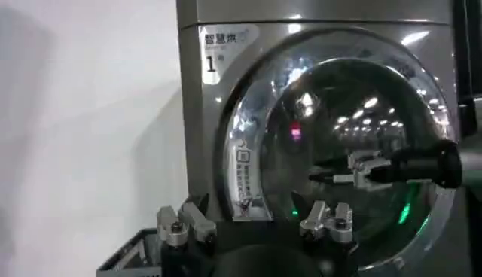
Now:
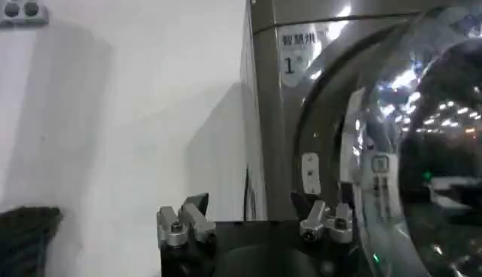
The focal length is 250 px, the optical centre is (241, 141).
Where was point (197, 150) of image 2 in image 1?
[146, 146]
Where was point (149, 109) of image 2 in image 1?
[95, 104]
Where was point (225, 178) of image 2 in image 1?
[175, 175]
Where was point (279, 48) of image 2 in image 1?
[201, 46]
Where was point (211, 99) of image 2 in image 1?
[161, 95]
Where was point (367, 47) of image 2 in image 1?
[285, 49]
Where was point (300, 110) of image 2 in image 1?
[220, 107]
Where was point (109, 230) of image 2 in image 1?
[48, 231]
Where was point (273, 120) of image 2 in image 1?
[194, 117]
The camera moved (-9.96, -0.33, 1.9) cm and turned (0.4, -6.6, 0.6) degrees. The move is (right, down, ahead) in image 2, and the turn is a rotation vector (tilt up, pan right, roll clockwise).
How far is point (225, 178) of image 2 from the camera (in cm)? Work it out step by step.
Match in image 1: (175, 175)
Lens distortion: small
Without the rotation = (175, 175) rotated by (-0.4, 6.6, -0.6) degrees = (205, 177)
Parallax in x = 205 − 225 = -20 px
Pixels from centre = 205 − 241 = -36 px
Depth = (focal length × move right − pixels from centre × move ahead) ÷ parallax = (250 × (-9.96) − (-36) × 1.9) ÷ (-20) = (-2490 − (-68.4)) ÷ (-20) = -2421.6 ÷ (-20) = 121.1 cm
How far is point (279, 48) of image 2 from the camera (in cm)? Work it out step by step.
Match in image 1: (201, 46)
Lens distortion: small
Without the rotation = (201, 46) rotated by (-0.4, 6.6, -0.6) degrees = (229, 49)
Parallax in x = 229 − 279 = -50 px
Pixels from centre = 229 − 241 = -12 px
Depth = (focal length × move right − pixels from centre × move ahead) ÷ parallax = (250 × (-9.96) − (-12) × 1.9) ÷ (-50) = (-2490 − (-22.8)) ÷ (-50) = -2467.2 ÷ (-50) = 49.3 cm
